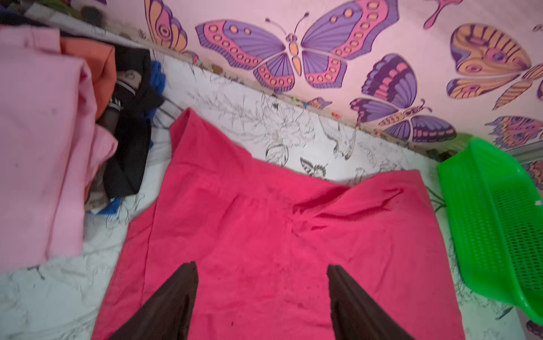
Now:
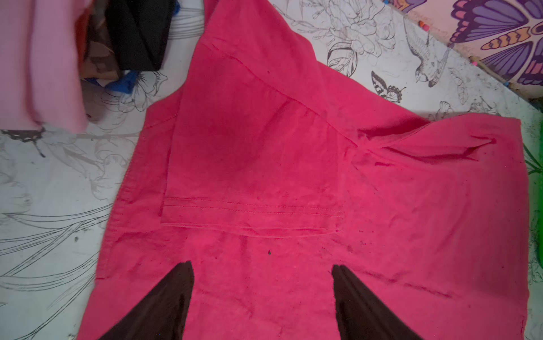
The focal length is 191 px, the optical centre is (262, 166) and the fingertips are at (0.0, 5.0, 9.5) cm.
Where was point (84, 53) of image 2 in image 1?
[85, 200]
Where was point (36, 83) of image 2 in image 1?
[54, 236]
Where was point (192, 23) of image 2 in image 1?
[163, 152]
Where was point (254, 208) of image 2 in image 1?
[216, 288]
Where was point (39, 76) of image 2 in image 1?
[57, 231]
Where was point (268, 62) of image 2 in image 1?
[219, 170]
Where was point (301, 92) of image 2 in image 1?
[246, 187]
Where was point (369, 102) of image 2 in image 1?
[299, 182]
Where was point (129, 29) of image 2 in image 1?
[117, 174]
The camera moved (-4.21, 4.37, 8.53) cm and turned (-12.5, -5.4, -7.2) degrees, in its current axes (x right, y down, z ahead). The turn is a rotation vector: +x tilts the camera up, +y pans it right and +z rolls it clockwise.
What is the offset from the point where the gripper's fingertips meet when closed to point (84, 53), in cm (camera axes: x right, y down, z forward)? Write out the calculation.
In image 1: (85, 200)
Lens distortion: small, but non-square pixels can throw off triangulation
Depth ~ 13.9 cm
Right of the camera ~ -13.1 cm
Down from the camera ~ -7.8 cm
From the fingertips = (right, down, depth) - fingertips = (-13.1, -7.8, 13.9) - (0.0, 5.0, 9.5) = (-13.1, -12.8, 4.4) cm
Between the fingers? no
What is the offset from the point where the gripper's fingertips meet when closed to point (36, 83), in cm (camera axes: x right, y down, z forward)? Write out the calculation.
In image 1: (54, 236)
Lens distortion: small, but non-square pixels can throw off triangulation
Depth ~ 11.4 cm
Right of the camera ~ -13.6 cm
Down from the camera ~ -4.7 cm
From the fingertips = (right, down, depth) - fingertips = (-13.6, -4.7, 11.4) - (0.0, 5.0, 9.5) = (-13.6, -9.7, 1.9) cm
Between the fingers? no
